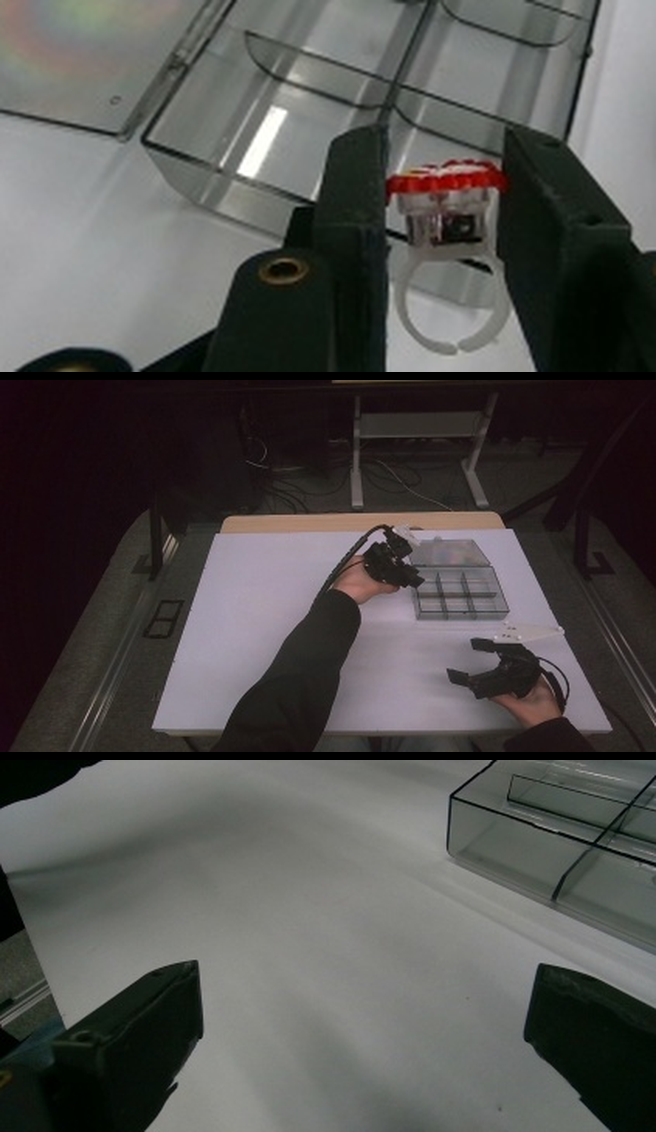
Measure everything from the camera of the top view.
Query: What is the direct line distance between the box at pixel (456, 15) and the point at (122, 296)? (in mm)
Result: It comes to 169 millimetres.
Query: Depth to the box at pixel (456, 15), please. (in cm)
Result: 24.8 centimetres from the camera.
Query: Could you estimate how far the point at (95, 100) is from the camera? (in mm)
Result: Looks like 238 millimetres.
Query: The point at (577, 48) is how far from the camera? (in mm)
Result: Looks like 215 millimetres.
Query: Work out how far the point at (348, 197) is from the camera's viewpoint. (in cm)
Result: Estimated at 8.1 centimetres.
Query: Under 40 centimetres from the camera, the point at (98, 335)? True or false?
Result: True
